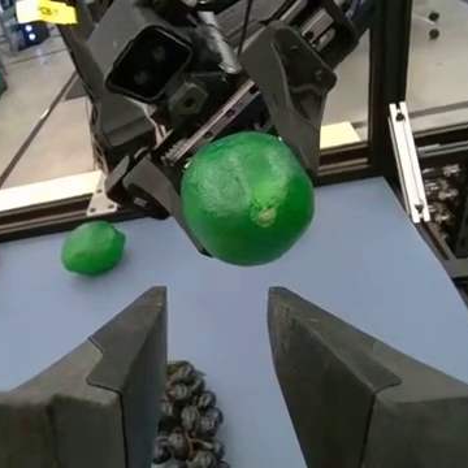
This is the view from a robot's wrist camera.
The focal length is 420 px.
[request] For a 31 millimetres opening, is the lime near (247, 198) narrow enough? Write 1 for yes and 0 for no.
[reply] 0
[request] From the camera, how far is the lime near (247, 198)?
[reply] About 183 millimetres.
